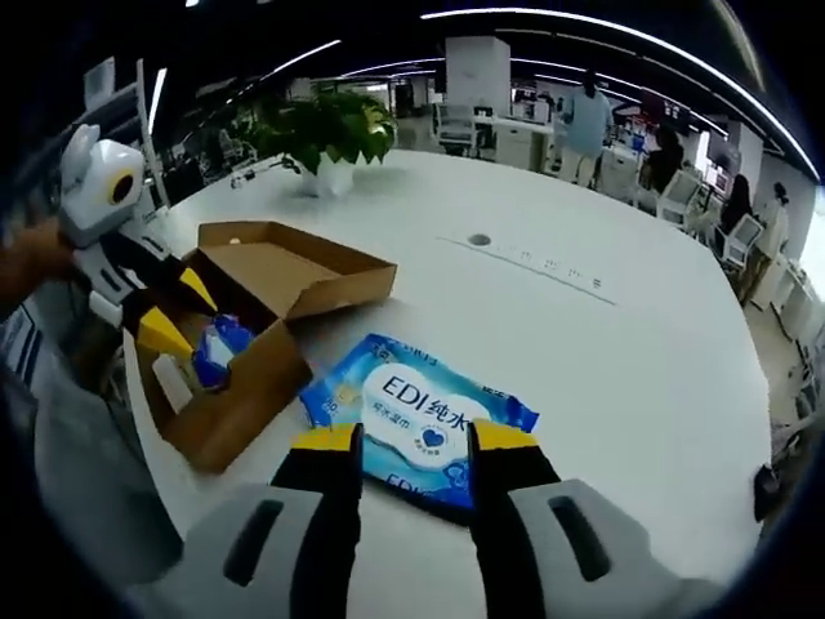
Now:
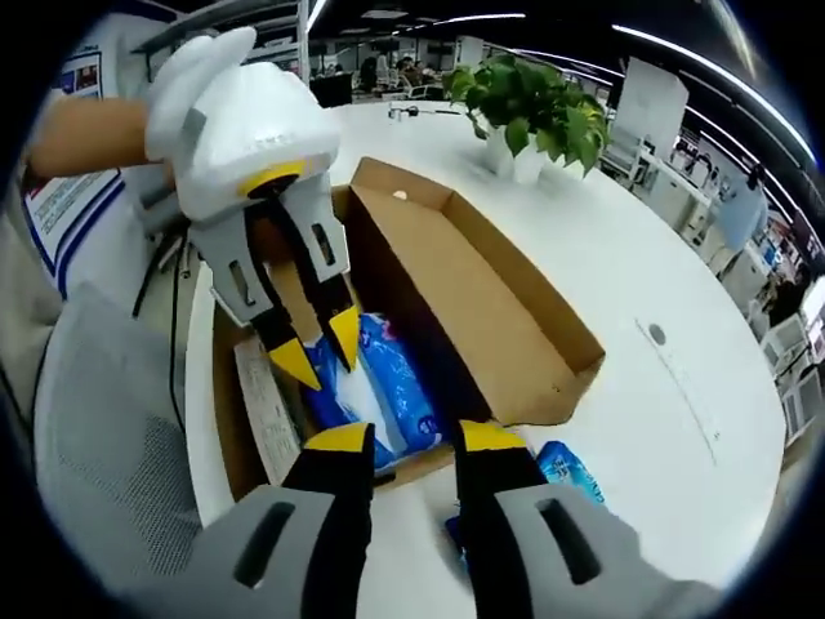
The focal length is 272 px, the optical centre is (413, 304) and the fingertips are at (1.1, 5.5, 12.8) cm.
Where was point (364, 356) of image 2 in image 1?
[224, 338]
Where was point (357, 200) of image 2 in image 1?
[203, 255]
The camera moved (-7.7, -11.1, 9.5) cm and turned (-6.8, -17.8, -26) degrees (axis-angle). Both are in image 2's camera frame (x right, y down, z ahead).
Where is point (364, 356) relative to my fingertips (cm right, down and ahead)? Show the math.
Match in image 1: (224, 338)
Lens distortion: too large to triangulate
Depth: about 20.2 cm
Right of the camera: about -3.8 cm
Down from the camera: about 3.9 cm
From the fingertips = (right, down, depth) - fingertips = (-3.8, 3.9, 20.2) - (1.1, 5.5, 12.8) = (-4.9, -1.6, 7.4) cm
Would the fingertips close on that exact spot? no
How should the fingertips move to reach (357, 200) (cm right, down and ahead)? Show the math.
Match in image 1: (203, 255)
Lens distortion: too large to triangulate
Depth: about 27.3 cm
Right of the camera: about -6.0 cm
Down from the camera: about -11.2 cm
From the fingertips = (right, down, depth) - fingertips = (-6.0, -11.2, 27.3) - (1.1, 5.5, 12.8) = (-7.1, -16.7, 14.5) cm
Would the fingertips close on that exact spot? no
